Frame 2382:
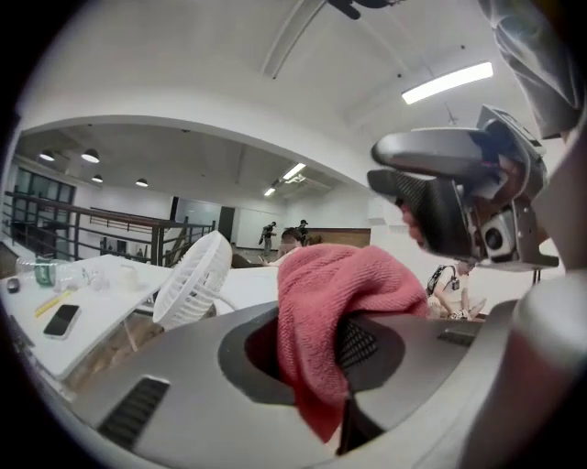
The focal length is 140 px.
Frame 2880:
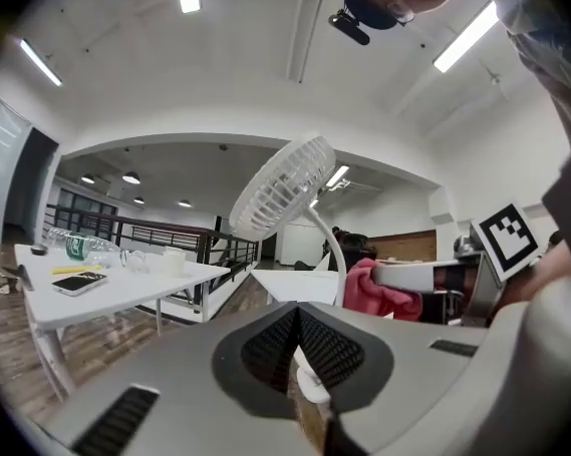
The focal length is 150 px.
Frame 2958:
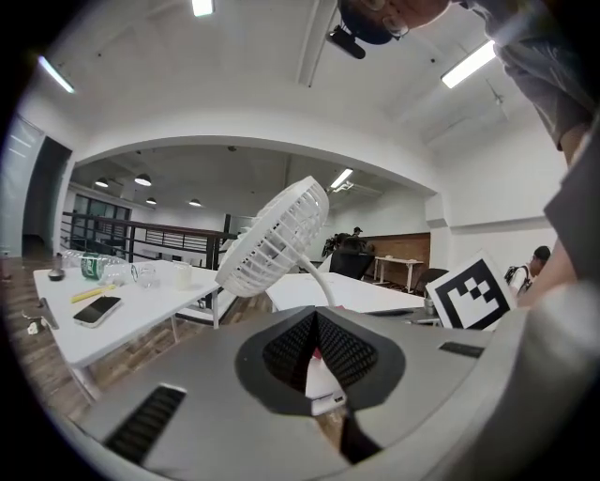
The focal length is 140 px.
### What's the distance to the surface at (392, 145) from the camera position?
About 183 cm.

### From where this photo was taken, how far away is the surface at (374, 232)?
About 424 cm.

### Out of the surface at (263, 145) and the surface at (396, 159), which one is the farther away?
The surface at (396, 159).

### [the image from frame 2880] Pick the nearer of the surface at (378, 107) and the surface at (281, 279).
The surface at (281, 279).

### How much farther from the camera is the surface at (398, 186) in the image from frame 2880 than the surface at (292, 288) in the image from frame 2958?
246 cm.

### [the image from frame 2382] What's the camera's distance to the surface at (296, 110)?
About 164 cm.

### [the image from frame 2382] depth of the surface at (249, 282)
About 69 cm.

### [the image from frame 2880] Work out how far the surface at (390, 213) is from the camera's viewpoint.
About 337 cm.

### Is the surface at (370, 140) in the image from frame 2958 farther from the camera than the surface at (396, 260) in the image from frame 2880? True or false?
False.

